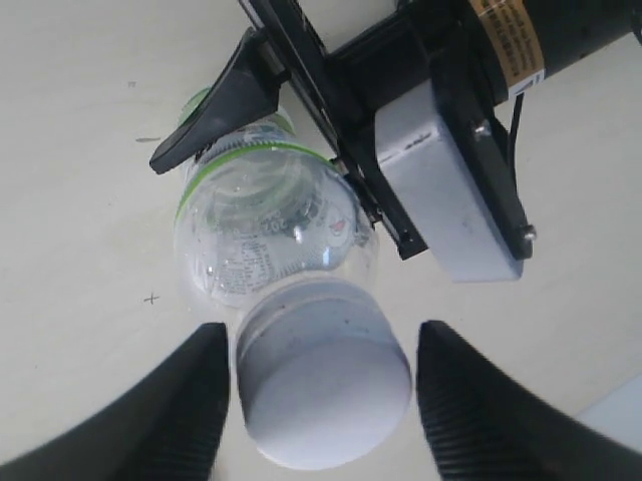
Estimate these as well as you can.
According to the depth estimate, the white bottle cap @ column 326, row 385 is eleven centimetres from the camera.
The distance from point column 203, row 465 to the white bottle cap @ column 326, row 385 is three centimetres.
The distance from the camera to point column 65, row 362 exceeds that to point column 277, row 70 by twelve centimetres.
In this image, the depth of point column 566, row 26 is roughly nineteen centimetres.
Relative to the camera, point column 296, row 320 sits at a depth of eleven centimetres.
